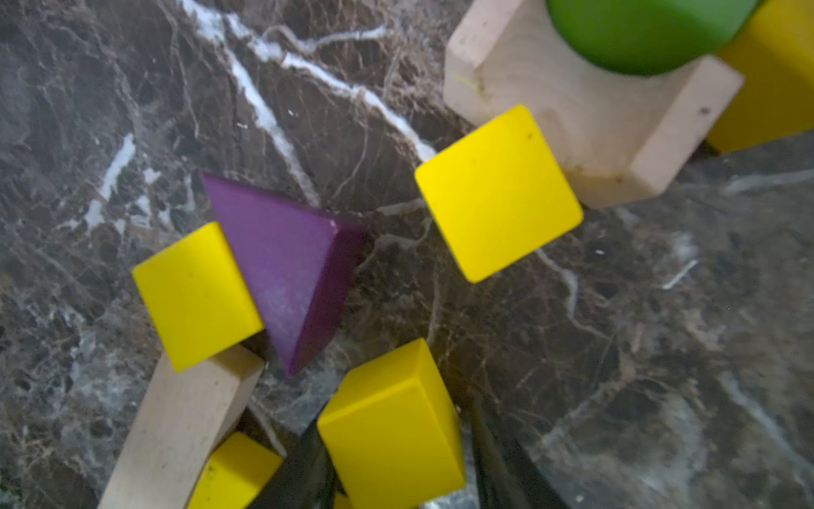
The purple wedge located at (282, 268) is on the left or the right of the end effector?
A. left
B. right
A. left

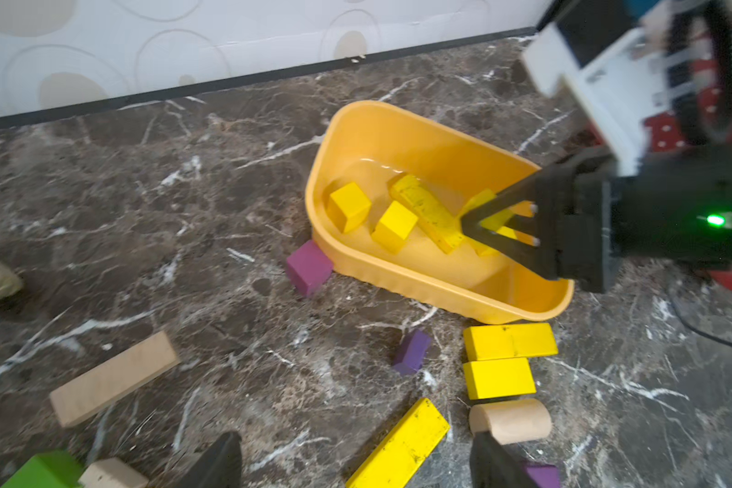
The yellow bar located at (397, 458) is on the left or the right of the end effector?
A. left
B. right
B. right

